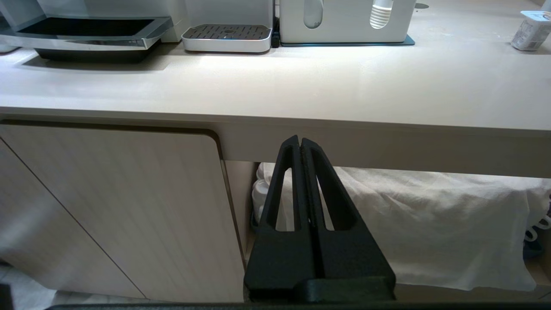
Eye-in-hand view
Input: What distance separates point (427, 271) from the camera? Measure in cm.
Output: Point (427, 271) sits about 74.6 centimetres away.
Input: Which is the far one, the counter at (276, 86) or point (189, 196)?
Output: point (189, 196)
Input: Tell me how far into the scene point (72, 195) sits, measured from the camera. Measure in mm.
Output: Somewhere near 619 millimetres.
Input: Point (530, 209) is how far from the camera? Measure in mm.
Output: 681 millimetres, roughly.
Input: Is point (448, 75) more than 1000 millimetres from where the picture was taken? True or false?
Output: False.
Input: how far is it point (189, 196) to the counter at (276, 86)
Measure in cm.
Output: Roughly 28.3 centimetres.
